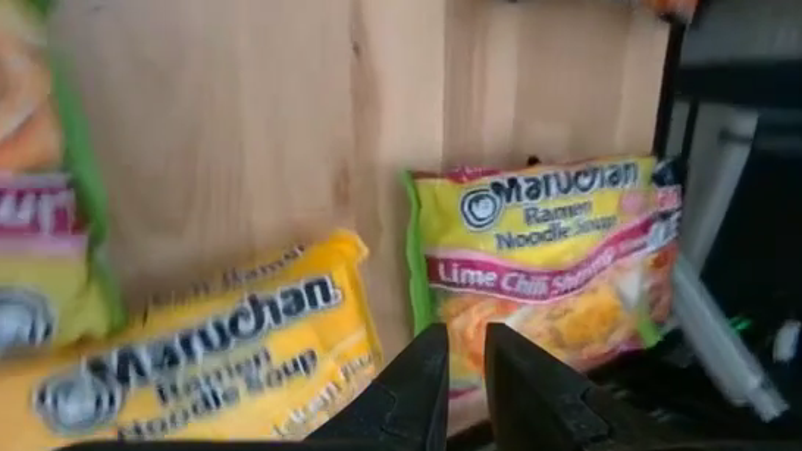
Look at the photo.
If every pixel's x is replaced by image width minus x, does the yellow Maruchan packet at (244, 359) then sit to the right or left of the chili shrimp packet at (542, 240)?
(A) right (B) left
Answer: A
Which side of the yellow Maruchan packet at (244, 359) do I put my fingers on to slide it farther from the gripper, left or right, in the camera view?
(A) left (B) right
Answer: B
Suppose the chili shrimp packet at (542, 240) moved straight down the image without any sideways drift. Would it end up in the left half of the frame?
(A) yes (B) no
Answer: B
